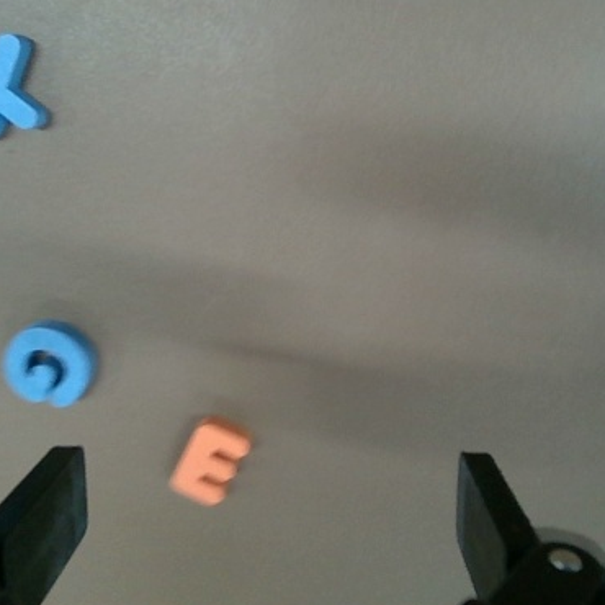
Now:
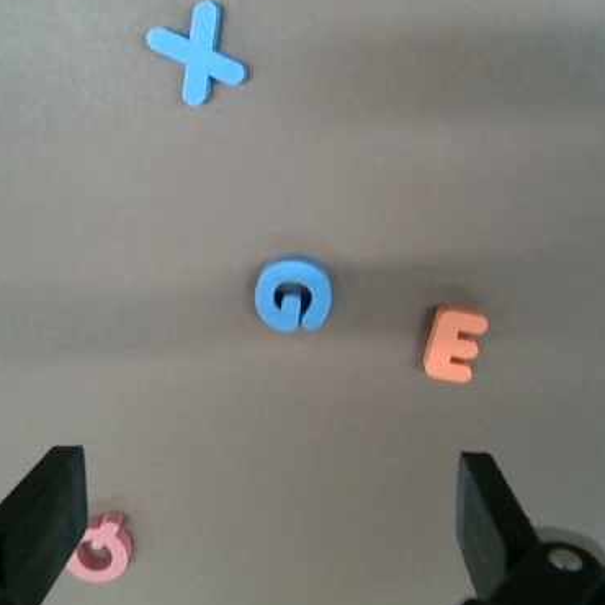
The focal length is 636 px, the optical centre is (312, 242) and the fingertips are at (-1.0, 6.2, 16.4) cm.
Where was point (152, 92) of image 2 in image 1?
out of view
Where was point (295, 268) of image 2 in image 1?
[54, 338]
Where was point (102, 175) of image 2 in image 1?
out of view
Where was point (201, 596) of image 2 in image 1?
out of view
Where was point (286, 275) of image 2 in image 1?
[44, 343]
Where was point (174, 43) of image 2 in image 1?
out of view
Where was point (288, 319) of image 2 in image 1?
[36, 390]
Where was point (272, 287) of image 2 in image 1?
[24, 351]
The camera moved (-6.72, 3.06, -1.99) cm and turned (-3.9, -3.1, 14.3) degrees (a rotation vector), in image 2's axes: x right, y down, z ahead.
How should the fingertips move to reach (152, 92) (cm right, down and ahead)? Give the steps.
Match in image 1: out of view, so can't triangulate
Estimated depth ≈ 24.6 cm
Right of the camera = (x - centre x) * depth / focal length = (152 - 312) * 24.6 / 636 = -6.2 cm
Down from the camera = (y - centre y) * depth / focal length = (92 - 242) * 24.6 / 636 = -5.8 cm
From the fingertips = (right, down, depth) - fingertips = (-6.2, -5.8, 24.6) - (-1.0, 6.2, 16.4) = (-5.2, -12.0, 8.2) cm
Would the fingertips close on that exact spot? no
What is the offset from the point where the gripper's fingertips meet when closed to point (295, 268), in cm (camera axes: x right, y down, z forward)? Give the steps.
Match in image 1: (54, 338)
Lens distortion: small
Corrected for the turn = (54, 338) rotated by (3.9, 3.1, -14.3) degrees = (121, 348)
Parallax in x = 121 - 295 = -174 px
Pixels from centre = 121 - 312 = -191 px
Depth = (focal length * move right - pixels from centre * move ahead) / parallax = (636 * (-6.72) - (-191) * (-1.99)) / (-174) = (-4273.92 - 380.09) / (-174) = -4654.01 / (-174) = 26.7 cm
Right of the camera = (x - centre x) * depth / focal length = (295 - 312) * 26.7 / 636 = -0.7 cm
Down from the camera = (y - centre y) * depth / focal length = (268 - 242) * 26.7 / 636 = 1.1 cm
From the fingertips = (right, down, depth) - fingertips = (-0.7, 1.1, 26.7) - (-1.0, 6.2, 16.4) = (0.3, -5.1, 10.3) cm
Would the fingertips close on that exact spot? no
